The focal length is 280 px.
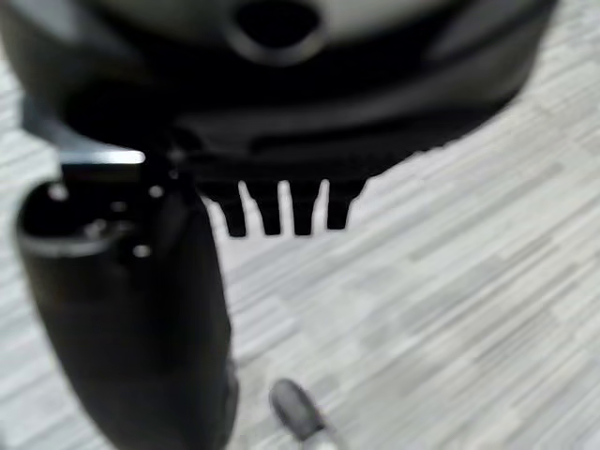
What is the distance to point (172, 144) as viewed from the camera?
5.9 centimetres

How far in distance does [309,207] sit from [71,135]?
97 mm

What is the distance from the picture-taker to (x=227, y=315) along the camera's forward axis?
109mm

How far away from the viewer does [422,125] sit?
0.189 feet

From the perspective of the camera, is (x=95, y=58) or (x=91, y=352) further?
(x=91, y=352)

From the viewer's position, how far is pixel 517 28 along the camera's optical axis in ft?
0.14

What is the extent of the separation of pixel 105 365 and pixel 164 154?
58 millimetres

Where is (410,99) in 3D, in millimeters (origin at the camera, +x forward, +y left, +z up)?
(52, -20, 25)

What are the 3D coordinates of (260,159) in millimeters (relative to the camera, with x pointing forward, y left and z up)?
(65, 9, 17)

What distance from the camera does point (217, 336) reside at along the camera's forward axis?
0.322 feet

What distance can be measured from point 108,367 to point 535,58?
12.1 centimetres

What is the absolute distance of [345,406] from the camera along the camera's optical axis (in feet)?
2.04

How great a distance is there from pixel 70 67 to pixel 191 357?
0.256ft

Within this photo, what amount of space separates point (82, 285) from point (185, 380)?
44 millimetres

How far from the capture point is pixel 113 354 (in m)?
0.07

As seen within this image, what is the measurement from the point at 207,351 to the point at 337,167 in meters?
0.07

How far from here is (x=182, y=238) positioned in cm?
8.1

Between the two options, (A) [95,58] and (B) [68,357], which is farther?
(B) [68,357]

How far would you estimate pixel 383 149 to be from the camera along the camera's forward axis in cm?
6.4

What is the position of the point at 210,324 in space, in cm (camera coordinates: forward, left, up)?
(9.2, 2.9, -3.0)
